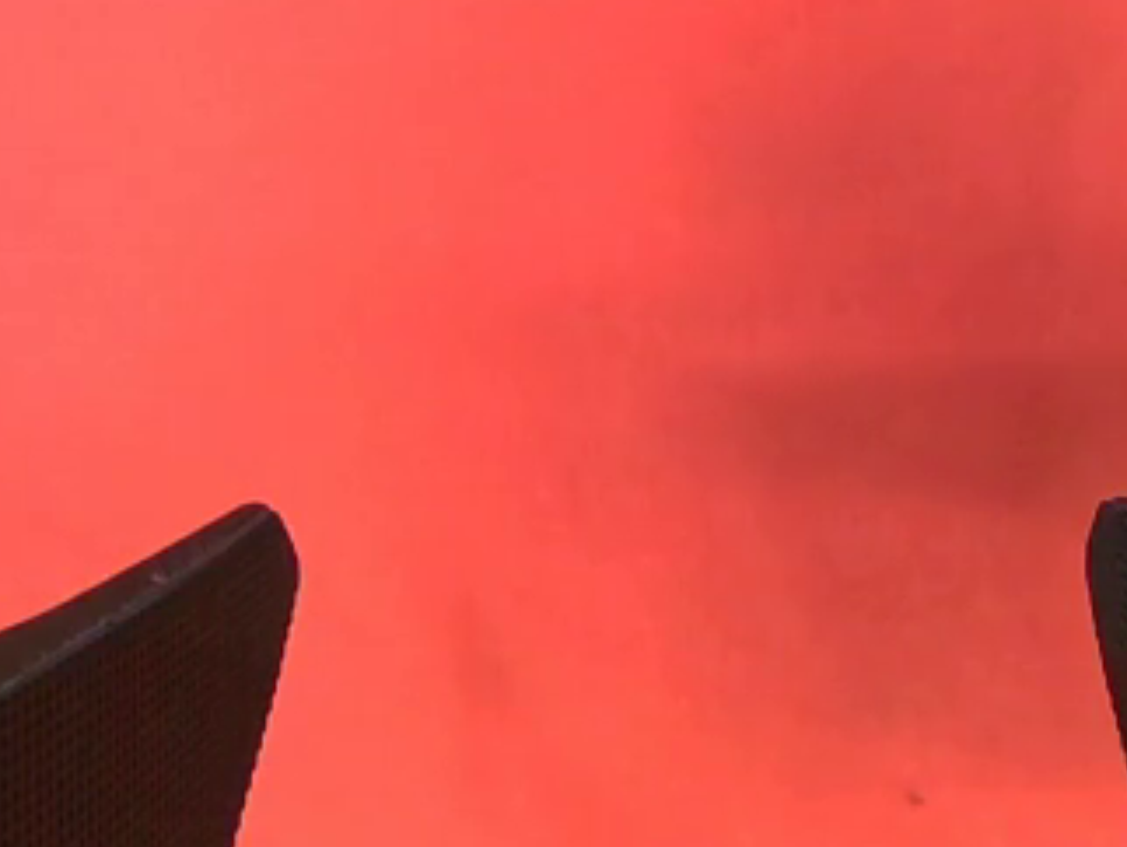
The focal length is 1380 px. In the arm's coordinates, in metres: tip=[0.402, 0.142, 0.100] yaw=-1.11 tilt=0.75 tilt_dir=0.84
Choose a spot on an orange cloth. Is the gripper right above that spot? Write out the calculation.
Orange cloth: pixel (677, 64)
Spot straight below the gripper: (868, 377)
Offset right in the picture: about -0.033 m
Offset up in the picture: about 0.051 m
Picture right, in the arm's axes = (cos(yaw), sin(yaw)) = (cos(-1.11), sin(-1.11)) = (0.445, -0.896)
Picture up, in the arm's axes = (-sin(yaw), cos(yaw)) = (0.896, 0.445)
Move = offset right * picture right + offset up * picture up = -0.033 * (0.445, -0.896) + 0.051 * (0.896, 0.445) = (0.031, 0.052) m
Goal = tip + move = (0.402, 0.142) + (0.031, 0.052) = (0.433, 0.194) m
Length of the move = sqrt(0.031^2 + 0.052^2) = 0.061 m
Lined up (within 0.02 m)? 0.061 >= 0.02, so no
